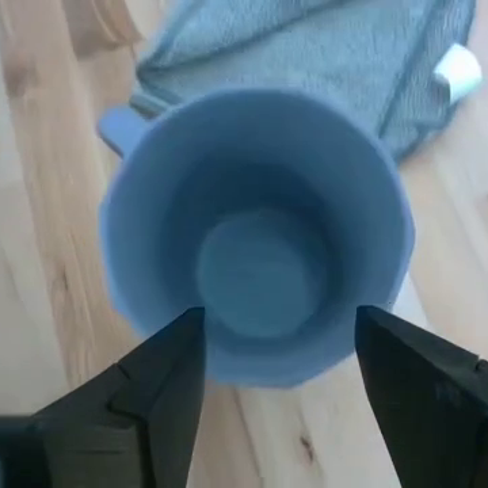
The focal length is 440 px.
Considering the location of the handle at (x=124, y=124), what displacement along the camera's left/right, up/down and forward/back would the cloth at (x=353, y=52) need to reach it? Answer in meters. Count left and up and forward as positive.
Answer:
(+0.100, -0.059, -0.078)
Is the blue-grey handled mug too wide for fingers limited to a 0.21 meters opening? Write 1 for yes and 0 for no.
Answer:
0
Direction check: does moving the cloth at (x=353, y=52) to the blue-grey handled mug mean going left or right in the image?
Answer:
left
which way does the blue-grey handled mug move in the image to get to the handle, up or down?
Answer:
up
